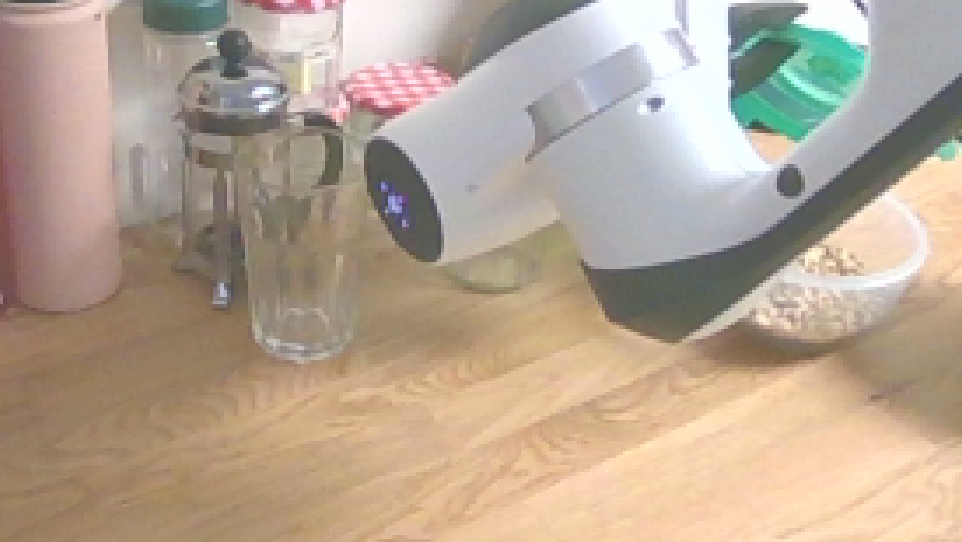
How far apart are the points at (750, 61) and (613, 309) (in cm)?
28.0
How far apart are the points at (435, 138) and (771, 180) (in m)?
0.163
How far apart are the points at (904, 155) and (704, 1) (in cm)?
28.3
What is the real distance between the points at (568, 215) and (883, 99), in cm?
17.1
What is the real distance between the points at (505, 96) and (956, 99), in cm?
20.8
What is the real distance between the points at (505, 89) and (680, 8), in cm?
18.9
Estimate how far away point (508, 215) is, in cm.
68.2
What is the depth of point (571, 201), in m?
0.637
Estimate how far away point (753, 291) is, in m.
0.616
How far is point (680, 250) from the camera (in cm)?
61.0
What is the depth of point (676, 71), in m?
0.630
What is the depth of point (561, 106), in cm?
62.4
